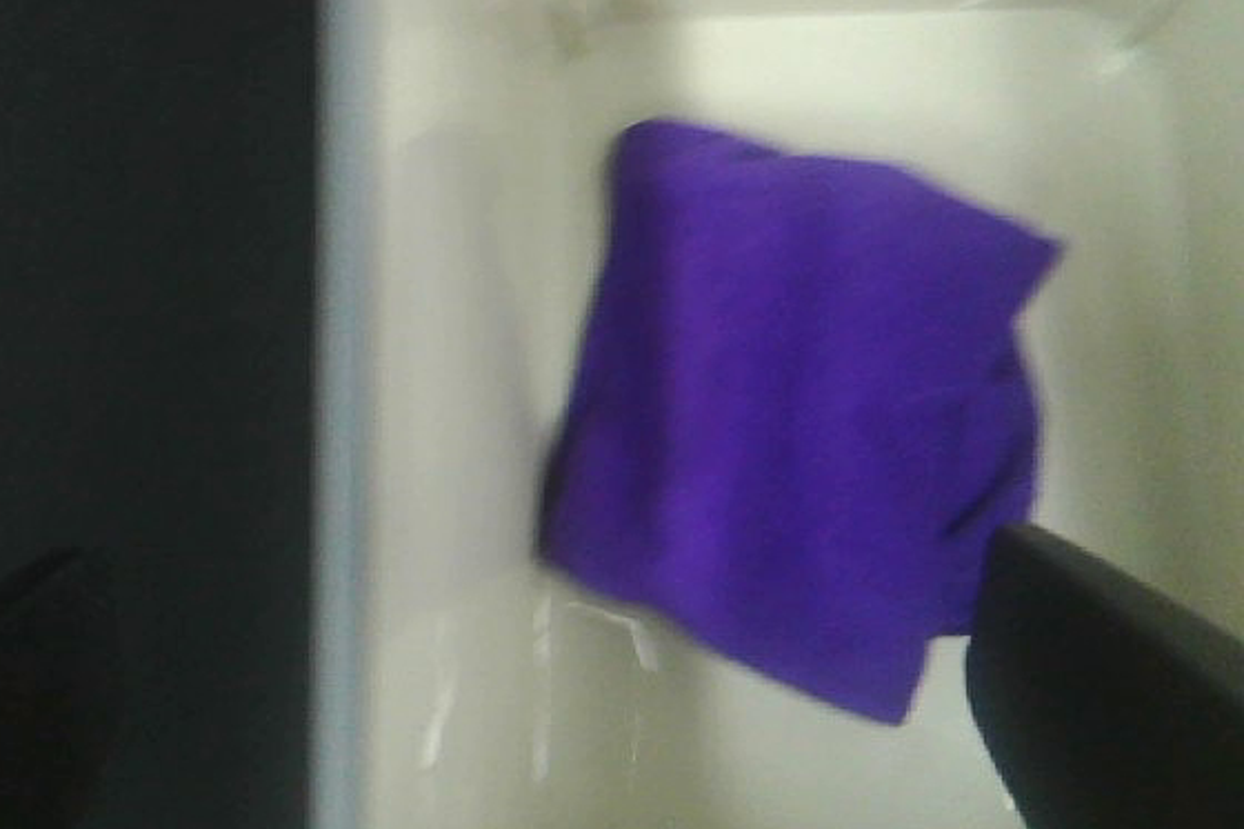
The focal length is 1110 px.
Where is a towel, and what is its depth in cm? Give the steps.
Pixel: (800, 505)
Endpoints: (574, 378), (1035, 475)
Size in pixels = sqrt((1035 - 574)**2 + (475 - 378)**2) = 471 px
True size ~ 14.9 cm
Depth = focal length * true size / size in pixels = 1110 * 14.9 / 471 = 35.1 cm
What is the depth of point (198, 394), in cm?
41.7
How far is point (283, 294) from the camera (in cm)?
42.0
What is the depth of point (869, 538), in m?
0.34
